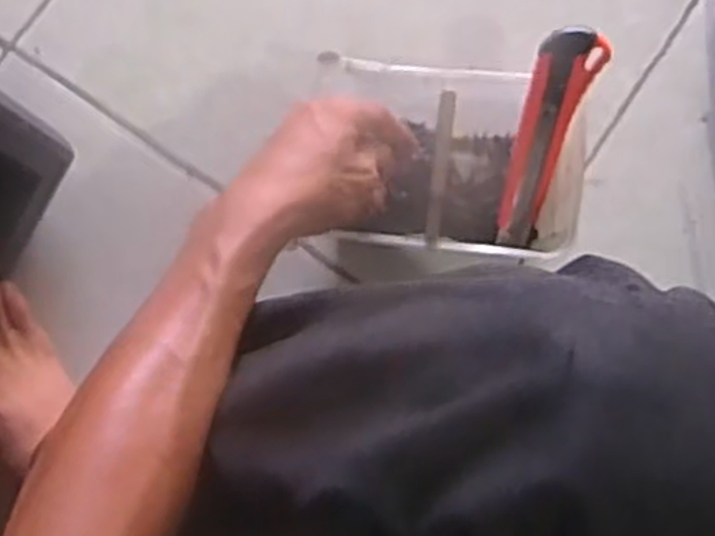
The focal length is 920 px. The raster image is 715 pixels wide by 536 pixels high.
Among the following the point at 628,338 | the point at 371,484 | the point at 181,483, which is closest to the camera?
the point at 628,338

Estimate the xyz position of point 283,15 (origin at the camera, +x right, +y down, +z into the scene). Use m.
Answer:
(-0.053, -0.183, 0.667)

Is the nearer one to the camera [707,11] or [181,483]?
[181,483]

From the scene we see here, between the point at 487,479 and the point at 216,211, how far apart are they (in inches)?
9.53

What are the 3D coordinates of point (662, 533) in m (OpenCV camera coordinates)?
(0.079, 0.069, 0.241)

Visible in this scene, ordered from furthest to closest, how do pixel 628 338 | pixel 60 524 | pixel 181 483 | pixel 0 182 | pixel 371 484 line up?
pixel 0 182 > pixel 181 483 > pixel 60 524 > pixel 371 484 > pixel 628 338

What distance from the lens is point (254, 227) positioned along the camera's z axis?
446 mm

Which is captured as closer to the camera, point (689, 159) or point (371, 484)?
point (371, 484)

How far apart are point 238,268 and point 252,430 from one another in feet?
0.283

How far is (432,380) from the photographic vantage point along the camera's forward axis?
0.950ft

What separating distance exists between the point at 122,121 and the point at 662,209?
385 mm

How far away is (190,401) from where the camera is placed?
395mm

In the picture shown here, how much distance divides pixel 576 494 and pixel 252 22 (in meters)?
0.504

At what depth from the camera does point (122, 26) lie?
0.674 metres

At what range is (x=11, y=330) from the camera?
602 mm

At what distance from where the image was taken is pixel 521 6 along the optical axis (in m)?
0.657

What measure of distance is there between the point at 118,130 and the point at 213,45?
3.62 inches

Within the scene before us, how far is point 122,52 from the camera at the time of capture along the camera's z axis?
672 mm

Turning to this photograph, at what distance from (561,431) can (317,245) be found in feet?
1.341

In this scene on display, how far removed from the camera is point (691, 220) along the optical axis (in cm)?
63.0

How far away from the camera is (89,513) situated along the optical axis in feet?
1.146

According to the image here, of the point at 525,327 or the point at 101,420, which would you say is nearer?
the point at 525,327

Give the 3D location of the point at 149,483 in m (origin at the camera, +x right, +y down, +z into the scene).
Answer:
(-0.081, 0.084, 0.365)
